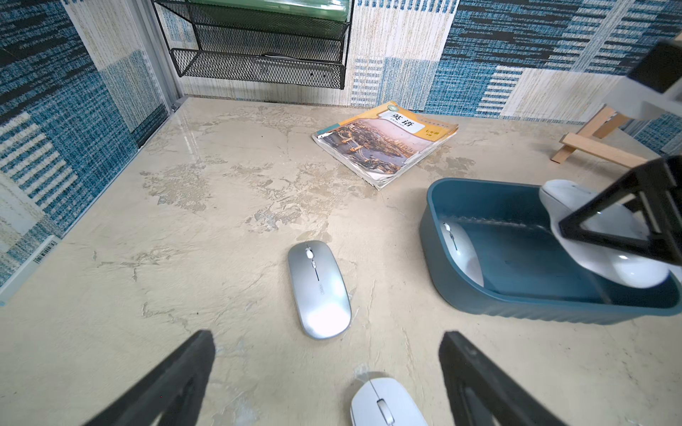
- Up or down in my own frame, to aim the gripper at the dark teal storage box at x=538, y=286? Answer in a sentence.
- In the end effector's frame, the vertical direction toward the dark teal storage box at x=538, y=286 is down.
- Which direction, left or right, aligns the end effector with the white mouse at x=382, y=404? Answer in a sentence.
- Relative to the gripper, the white mouse at x=382, y=404 is on the right.
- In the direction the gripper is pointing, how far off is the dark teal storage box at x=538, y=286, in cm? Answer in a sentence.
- Moving straight along its axis, the tool tip reaches the level of the dark teal storage box at x=538, y=286 after 15.9 centimeters.
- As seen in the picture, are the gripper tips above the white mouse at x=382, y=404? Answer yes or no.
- Yes.
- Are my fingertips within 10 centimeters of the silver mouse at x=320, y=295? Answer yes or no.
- no
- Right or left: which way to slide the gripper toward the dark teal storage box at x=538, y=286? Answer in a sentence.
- For alignment with the dark teal storage box at x=538, y=286, the direction of travel is right.
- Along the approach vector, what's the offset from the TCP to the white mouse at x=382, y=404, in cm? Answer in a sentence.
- The gripper's remaining advance to be level with the white mouse at x=382, y=404 is 4.3 centimeters.
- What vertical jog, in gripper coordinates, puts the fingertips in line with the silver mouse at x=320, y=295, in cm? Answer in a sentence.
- The gripper's vertical error to the silver mouse at x=320, y=295, expressed in its own frame, is 10.2 centimeters down.
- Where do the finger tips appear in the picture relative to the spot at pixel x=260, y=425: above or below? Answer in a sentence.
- In the picture, the finger tips are above the spot at pixel x=260, y=425.
